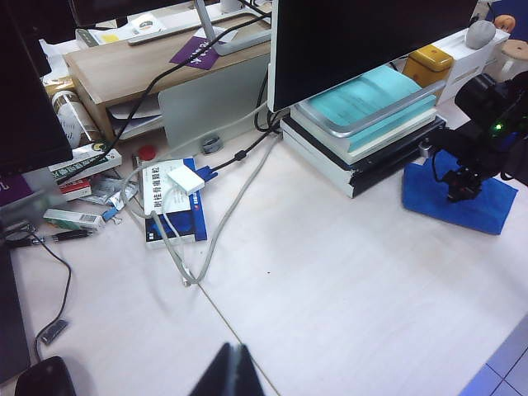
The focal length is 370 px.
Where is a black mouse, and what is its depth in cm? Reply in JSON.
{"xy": [46, 379], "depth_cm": 45.6}
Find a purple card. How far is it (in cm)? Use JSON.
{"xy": [204, 62], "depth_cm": 76.2}
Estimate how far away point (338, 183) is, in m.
0.720
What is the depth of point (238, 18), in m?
0.892
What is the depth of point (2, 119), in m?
0.330
